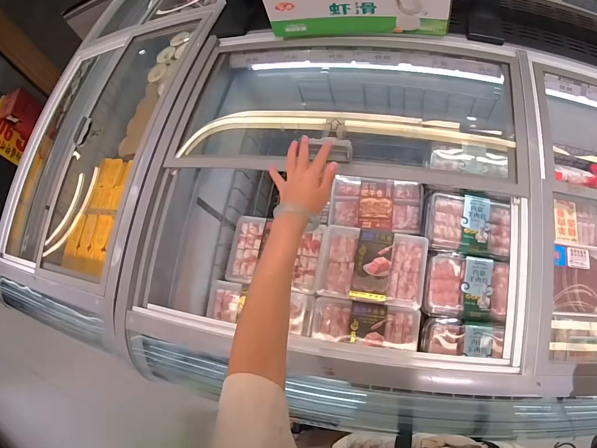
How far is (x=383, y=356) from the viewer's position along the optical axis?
495 mm

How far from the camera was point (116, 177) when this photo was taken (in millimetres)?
1297

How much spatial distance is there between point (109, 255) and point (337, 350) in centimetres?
49.8

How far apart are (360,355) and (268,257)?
0.213 metres

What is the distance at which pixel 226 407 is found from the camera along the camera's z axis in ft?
0.992

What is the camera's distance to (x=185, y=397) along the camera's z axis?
675mm

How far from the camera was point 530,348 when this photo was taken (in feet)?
1.366

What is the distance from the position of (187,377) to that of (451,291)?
0.603 metres

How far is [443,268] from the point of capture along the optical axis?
2.467 ft

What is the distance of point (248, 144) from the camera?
95.7 centimetres

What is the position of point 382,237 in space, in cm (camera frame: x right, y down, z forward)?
(19.1, 3.1, 78.3)

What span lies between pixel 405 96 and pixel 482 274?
0.462 meters

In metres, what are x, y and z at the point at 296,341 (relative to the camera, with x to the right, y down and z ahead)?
(-0.007, 0.186, 0.547)

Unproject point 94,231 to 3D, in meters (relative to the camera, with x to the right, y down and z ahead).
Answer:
(-0.757, 0.011, 1.136)

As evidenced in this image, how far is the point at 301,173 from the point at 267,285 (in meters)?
0.186

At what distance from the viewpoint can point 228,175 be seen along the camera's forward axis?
35.60 inches

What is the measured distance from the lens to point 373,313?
739 mm

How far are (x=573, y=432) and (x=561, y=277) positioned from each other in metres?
0.364
